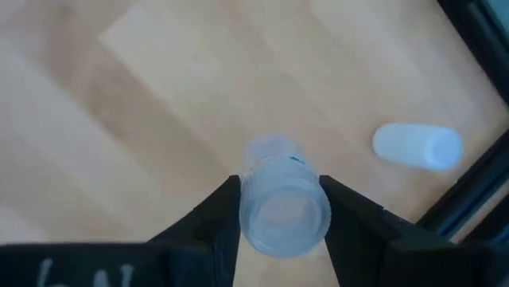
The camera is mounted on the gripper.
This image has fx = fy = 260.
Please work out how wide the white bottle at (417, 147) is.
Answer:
33 mm
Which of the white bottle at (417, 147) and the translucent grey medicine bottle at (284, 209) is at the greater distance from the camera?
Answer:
the white bottle
